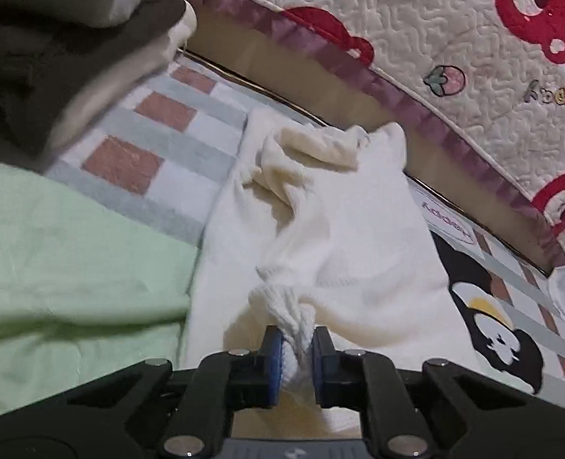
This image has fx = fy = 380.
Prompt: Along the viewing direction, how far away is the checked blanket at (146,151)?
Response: 37.9cm

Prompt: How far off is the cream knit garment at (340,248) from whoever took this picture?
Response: 36.0cm

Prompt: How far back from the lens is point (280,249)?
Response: 31.2cm

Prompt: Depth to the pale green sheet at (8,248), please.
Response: 20.3cm

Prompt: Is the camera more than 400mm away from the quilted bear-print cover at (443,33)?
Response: Yep

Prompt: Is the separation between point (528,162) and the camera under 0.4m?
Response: Nope

